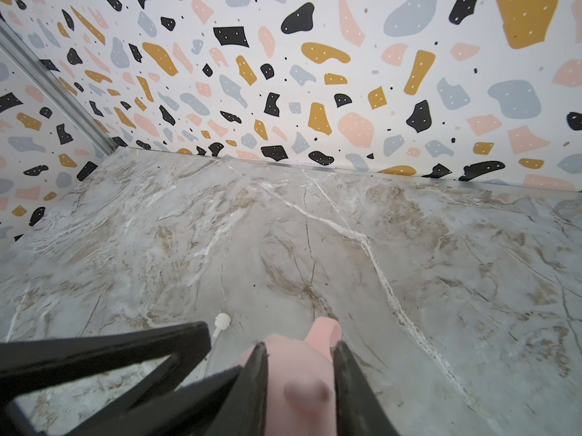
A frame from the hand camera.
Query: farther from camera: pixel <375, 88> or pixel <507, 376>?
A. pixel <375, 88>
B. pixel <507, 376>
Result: A. pixel <375, 88>
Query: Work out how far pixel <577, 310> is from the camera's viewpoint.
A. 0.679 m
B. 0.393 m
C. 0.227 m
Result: C. 0.227 m
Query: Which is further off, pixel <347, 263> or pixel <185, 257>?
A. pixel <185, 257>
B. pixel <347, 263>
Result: A. pixel <185, 257>
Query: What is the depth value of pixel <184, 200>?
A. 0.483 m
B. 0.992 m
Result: A. 0.483 m
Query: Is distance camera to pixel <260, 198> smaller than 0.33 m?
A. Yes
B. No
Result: B. No
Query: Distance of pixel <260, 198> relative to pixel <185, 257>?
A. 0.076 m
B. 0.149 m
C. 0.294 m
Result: B. 0.149 m
